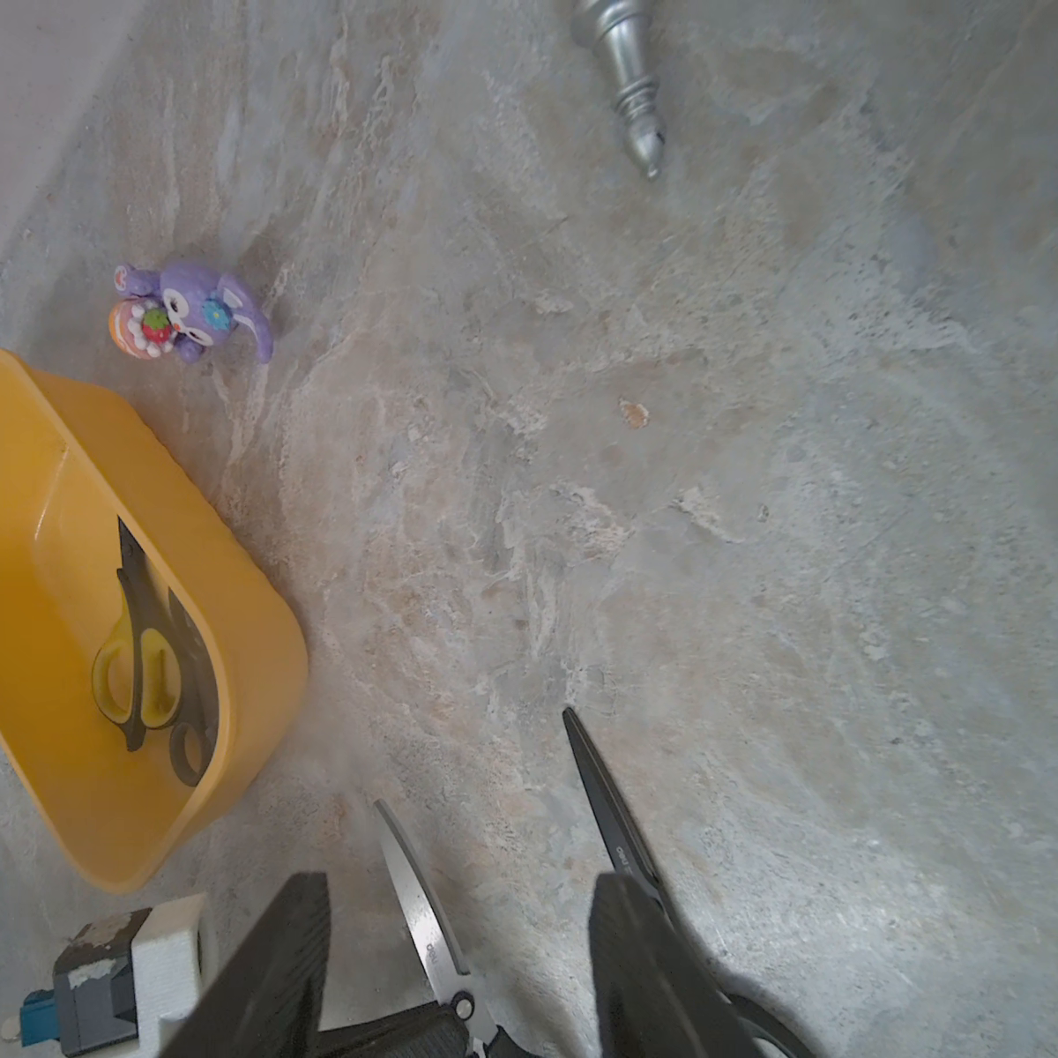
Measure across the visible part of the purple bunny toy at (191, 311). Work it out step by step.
Actual size ≈ 4.9 cm
Edges: (191, 261), (191, 362)
Apparent size = 362 − 261 = 101 px
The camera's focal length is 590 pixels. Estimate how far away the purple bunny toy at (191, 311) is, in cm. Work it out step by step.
Distance from the camera = focal length × actual size / apparent size = 590 × 4.9 / 101 = 28.6 cm
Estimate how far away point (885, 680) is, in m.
0.190
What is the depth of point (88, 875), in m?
0.295
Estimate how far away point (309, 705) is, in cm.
30.6
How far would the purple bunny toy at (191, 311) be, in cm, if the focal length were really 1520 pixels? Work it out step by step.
Distance from the camera = focal length × actual size / apparent size = 1520 × 4.9 / 101 = 73.7 cm
